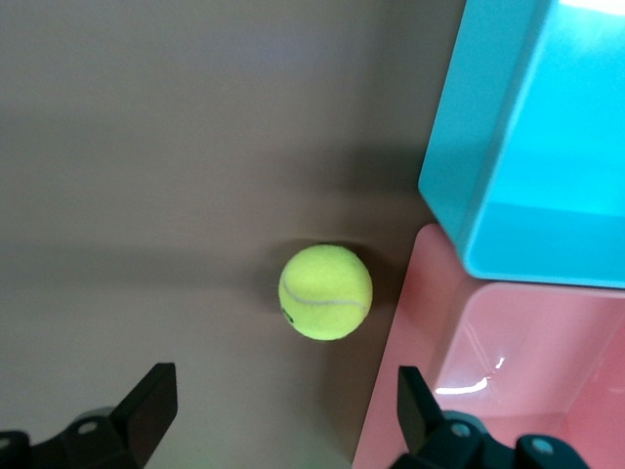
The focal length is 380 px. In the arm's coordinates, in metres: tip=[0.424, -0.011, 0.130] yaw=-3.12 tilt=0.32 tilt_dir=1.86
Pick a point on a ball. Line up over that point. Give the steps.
Ball: at (324, 292)
Going straight down, the gripper lands at: (283, 242)
Error right in the image: about 0.025 m
Error up in the image: about -0.013 m
Image right, in the arm's axes = (cos(yaw), sin(yaw)) = (cos(-3.12), sin(-3.12)) = (-1.000, -0.022)
Image up, in the arm's axes = (-sin(yaw), cos(yaw)) = (0.022, -1.000)
Move = error right * image right + error up * image up = 0.025 * (-1.000, -0.022) + (-0.013) * (0.022, -1.000) = (-0.025, 0.012) m
Goal = tip + move = (0.424, -0.011) + (-0.025, 0.012) = (0.399, 0.001) m
Length of the move = sqrt((-0.025)^2 + 0.012^2) = 0.028 m
Already lined up (within 0.02 m)? 0.028 >= 0.02, so no
